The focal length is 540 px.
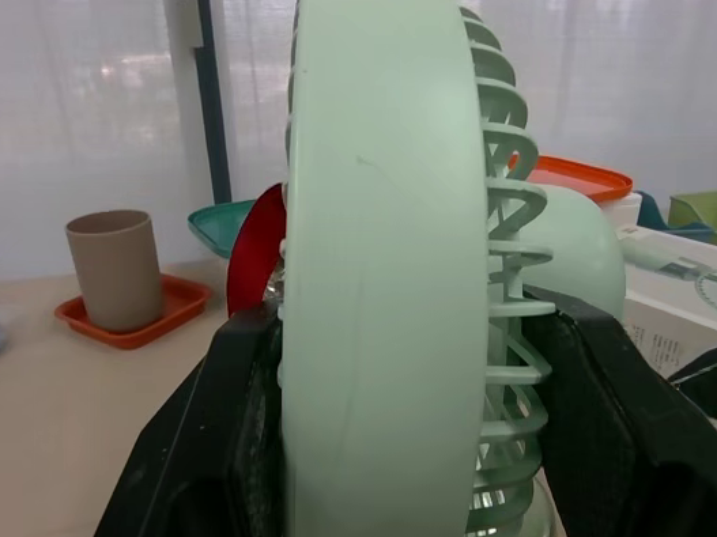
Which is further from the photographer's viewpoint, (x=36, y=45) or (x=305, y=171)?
(x=36, y=45)

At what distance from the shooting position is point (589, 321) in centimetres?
7.4

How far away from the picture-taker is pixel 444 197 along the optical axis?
2.60 inches

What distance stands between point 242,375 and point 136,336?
44.2cm

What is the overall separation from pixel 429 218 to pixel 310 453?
0.03m

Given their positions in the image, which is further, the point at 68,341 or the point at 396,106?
the point at 68,341

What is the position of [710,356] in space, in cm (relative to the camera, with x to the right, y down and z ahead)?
(10.0, 2.5, 14.7)

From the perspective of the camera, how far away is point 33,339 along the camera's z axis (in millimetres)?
493

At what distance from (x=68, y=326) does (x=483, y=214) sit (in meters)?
0.54

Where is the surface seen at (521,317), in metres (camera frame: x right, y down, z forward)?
(0.026, 0.008, 0.085)

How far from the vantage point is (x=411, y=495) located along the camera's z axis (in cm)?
6.3

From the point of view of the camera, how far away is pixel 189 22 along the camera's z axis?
65.6 cm

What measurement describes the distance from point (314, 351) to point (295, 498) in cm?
1.9

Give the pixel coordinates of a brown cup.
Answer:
[110, 267]

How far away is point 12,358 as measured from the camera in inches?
18.33

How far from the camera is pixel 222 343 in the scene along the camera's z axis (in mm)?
74

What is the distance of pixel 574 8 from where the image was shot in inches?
31.06

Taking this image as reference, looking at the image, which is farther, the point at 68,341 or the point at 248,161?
the point at 248,161
